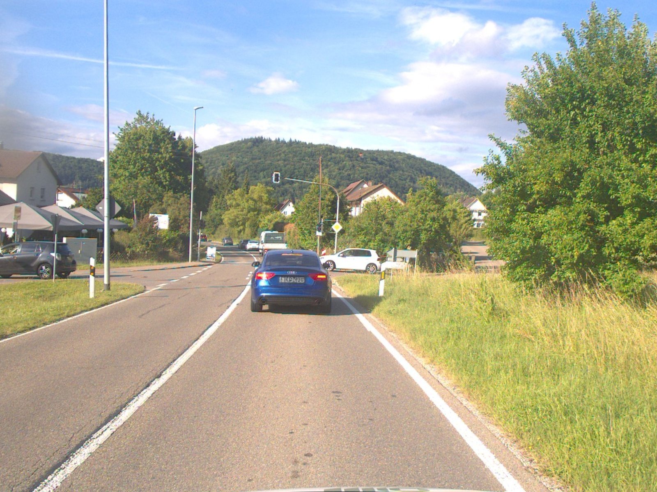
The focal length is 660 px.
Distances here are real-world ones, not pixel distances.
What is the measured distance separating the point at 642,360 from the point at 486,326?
3.27 meters

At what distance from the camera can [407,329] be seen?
11.3m

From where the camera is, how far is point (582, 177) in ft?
48.0

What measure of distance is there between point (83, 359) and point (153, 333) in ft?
8.21

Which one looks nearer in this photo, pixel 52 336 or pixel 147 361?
pixel 147 361

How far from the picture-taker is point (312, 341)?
1042cm

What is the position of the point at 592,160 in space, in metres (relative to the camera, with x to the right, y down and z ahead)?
(5.65, -1.75, 14.07)

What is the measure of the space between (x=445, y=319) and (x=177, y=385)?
5.70 meters

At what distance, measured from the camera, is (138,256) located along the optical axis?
44272mm

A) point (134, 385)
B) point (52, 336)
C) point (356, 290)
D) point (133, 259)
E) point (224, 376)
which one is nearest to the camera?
point (134, 385)

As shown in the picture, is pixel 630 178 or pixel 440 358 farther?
pixel 630 178

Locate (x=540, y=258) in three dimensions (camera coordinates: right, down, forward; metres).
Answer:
(4.67, 0.27, 14.51)

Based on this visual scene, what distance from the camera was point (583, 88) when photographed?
14.5 m

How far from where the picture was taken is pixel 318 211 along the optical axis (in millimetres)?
71740

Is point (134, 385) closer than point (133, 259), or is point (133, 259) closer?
point (134, 385)

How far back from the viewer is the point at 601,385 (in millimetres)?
6632

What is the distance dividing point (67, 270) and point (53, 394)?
2465 centimetres

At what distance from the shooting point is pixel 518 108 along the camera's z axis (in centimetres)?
1560

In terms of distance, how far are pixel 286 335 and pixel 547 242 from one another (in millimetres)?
6388

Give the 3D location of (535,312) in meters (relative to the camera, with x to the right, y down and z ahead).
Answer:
(3.72, 1.14, 11.84)

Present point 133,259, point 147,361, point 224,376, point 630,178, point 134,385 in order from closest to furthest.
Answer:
point 134,385
point 224,376
point 147,361
point 630,178
point 133,259

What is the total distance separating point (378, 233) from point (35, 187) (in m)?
39.8

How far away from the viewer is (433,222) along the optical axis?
4554cm
